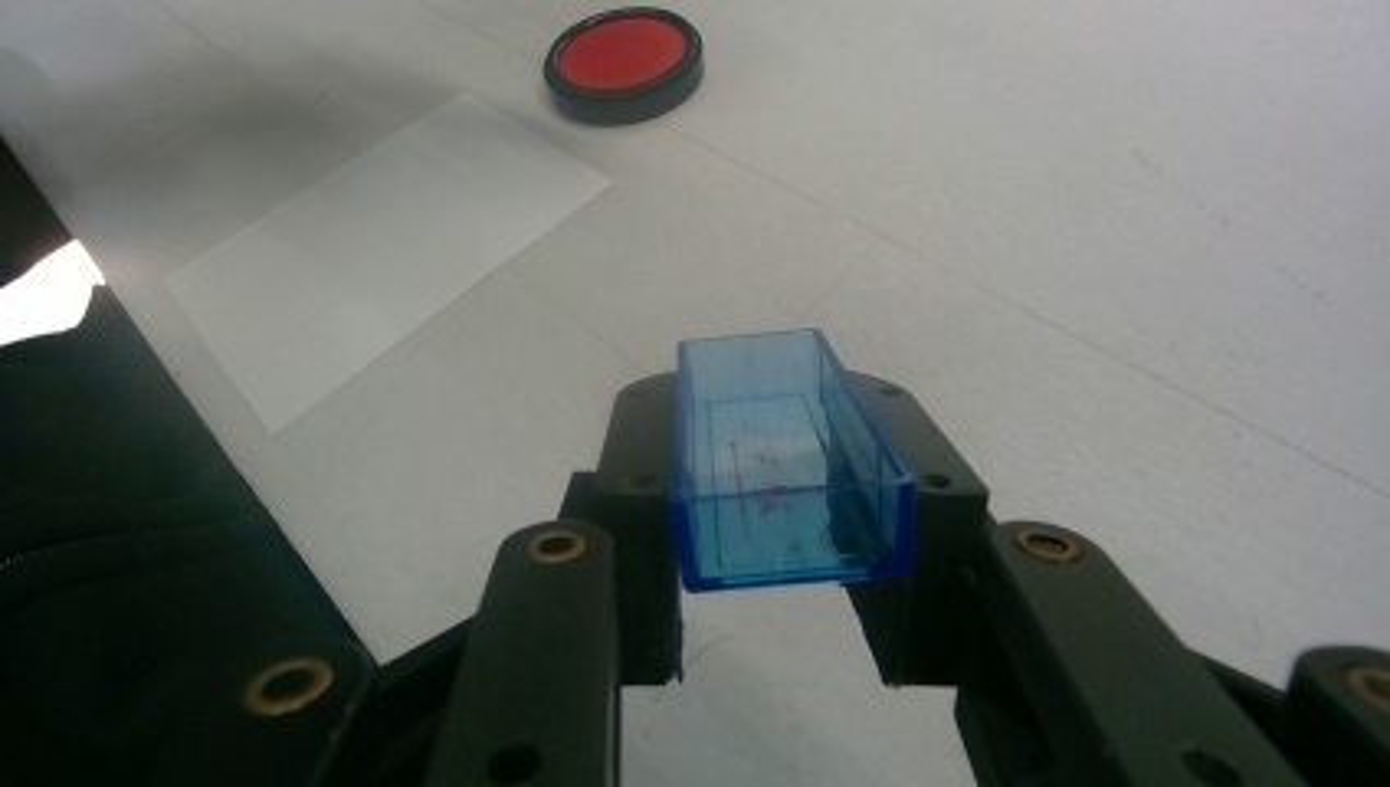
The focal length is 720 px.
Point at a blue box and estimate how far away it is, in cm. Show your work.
Position in the image: (804, 532)
Edges: (675, 465), (897, 452)
Span in pixels = √((897 − 675)² + (465 − 452)²) = 222 px
True span ≈ 2.5 cm
Distance = focal length × true span ÷ span in pixels = 720 × 2.5 ÷ 222 = 8.1 cm
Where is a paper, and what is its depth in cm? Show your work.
Position in the image: (319, 286)
Edges: (216, 359), (525, 132)
Span in pixels = √((525 − 216)² + (359 − 132)²) = 383 px
True span ≈ 14.7 cm
Distance = focal length × true span ÷ span in pixels = 720 × 14.7 ÷ 383 = 27.6 cm
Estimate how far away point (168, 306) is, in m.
0.268
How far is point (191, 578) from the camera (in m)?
0.200
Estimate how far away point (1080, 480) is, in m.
0.186
